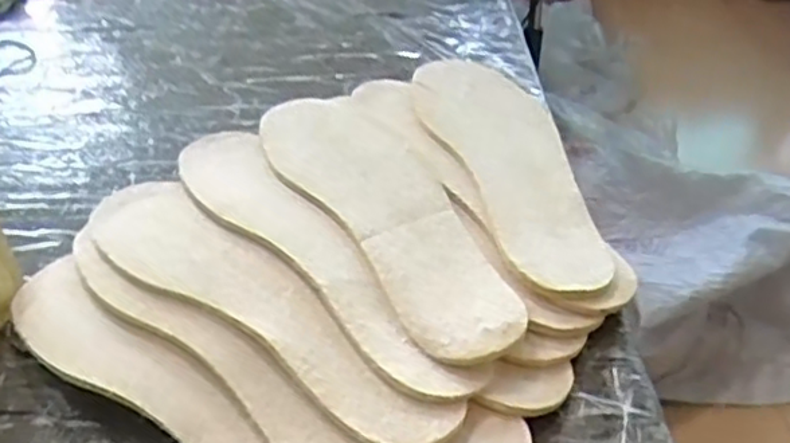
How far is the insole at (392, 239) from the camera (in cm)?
49.8
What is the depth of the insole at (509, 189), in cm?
55.2
